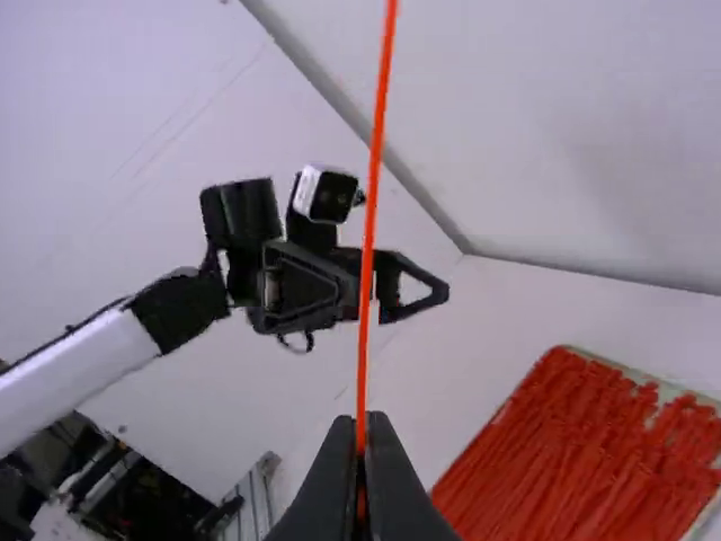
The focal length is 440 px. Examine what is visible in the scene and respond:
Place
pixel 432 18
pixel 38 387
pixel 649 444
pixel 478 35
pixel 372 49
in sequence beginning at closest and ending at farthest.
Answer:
pixel 38 387 → pixel 649 444 → pixel 478 35 → pixel 432 18 → pixel 372 49

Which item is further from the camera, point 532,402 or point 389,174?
point 389,174

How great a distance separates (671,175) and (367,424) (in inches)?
20.28

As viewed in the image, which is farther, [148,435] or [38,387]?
[148,435]

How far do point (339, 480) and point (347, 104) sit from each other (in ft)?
3.10

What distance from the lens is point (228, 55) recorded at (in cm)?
82.6

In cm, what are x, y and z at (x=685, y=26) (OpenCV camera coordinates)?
(25.5, -19.7, 34.6)

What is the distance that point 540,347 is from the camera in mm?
649

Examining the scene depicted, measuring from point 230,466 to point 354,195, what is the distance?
774mm

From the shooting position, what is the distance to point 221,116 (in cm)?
83.6

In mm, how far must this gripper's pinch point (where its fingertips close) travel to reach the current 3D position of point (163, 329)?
323

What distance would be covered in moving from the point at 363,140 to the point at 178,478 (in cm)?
79.7

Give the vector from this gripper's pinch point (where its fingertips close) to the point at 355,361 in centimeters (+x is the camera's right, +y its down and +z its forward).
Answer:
(-1.5, 15.3, 87.7)

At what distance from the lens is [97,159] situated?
0.78 meters

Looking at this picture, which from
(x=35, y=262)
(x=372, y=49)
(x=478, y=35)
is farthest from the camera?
(x=35, y=262)

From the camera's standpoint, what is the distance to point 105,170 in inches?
31.07

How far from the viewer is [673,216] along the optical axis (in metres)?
0.50

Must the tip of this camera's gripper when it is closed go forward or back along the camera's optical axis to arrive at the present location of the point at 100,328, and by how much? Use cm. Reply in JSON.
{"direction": "forward", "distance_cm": 26.6}

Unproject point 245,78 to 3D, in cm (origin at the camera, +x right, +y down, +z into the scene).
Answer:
(-22.3, -37.7, 84.0)

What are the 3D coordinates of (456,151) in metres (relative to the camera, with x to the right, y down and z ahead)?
(0.164, -0.214, 0.761)

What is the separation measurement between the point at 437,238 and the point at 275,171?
0.39m

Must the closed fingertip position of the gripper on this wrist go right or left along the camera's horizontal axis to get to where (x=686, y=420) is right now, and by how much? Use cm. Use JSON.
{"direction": "right", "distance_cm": 31.6}

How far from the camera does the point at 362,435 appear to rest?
80 millimetres

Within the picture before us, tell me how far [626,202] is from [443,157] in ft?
1.15

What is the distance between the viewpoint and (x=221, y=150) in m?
0.84

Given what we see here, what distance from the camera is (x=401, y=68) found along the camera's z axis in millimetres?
693
